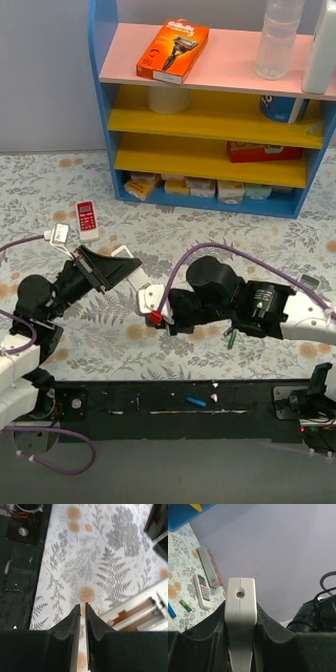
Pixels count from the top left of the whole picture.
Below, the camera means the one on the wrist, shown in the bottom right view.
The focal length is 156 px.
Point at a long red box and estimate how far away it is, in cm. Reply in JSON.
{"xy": [209, 565], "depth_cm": 66.8}
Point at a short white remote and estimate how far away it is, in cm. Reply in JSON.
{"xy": [201, 591], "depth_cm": 54.5}
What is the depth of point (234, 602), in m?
0.095
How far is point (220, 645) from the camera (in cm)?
8.1
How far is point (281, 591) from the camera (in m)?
0.788
